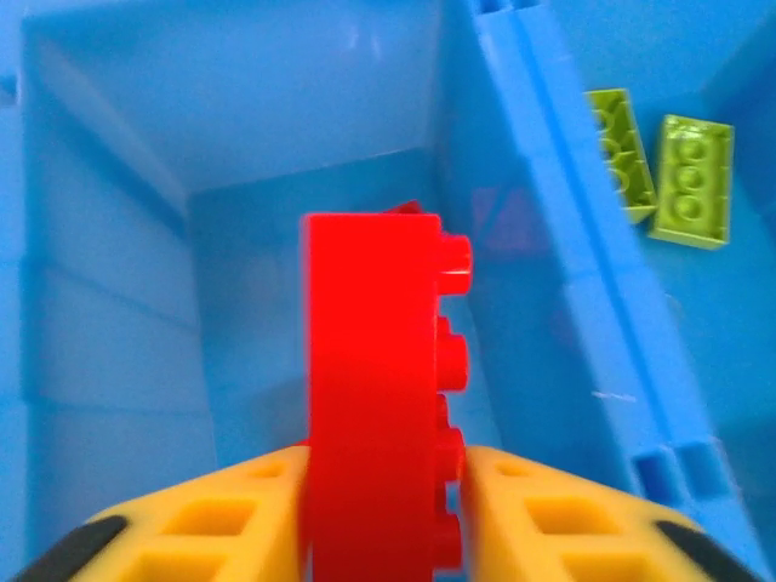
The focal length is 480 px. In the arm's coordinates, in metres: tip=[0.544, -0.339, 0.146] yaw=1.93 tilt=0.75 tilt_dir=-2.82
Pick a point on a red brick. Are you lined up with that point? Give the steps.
Red brick: at (370, 352)
Where the gripper would land, going straight down: (388, 468)
Error right in the picture ≈ -0.003 m
Error up in the picture ≈ 0.018 m
Picture right, in the arm's axes = (cos(yaw), sin(yaw)) = (cos(1.93), sin(1.93)) = (-0.352, 0.936)
Picture up, in the arm's axes = (-sin(yaw), cos(yaw)) = (-0.936, -0.352)
Move = error right × picture right + error up × picture up = -0.003 × (-0.352, 0.936) + 0.018 × (-0.936, -0.352) = (-0.016, -0.009) m
Target = tip + move = (0.544, -0.339) + (-0.016, -0.009) = (0.528, -0.348) m
Length of the move = √((-0.016)² + (-0.009)²) = 0.018 m
Lined up (within 0.02 m)? 0.018 < 0.02, so yes
